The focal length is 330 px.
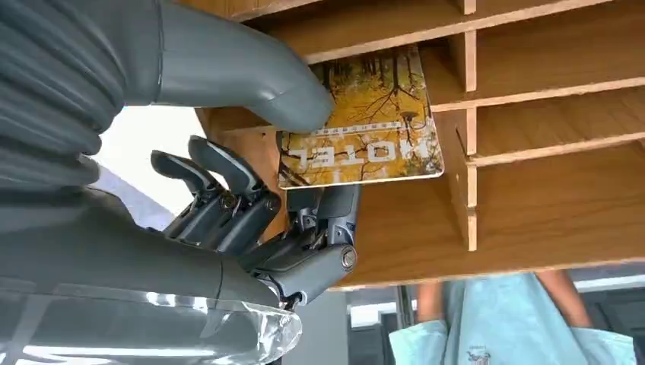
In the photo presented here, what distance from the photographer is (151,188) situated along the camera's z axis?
34.1cm
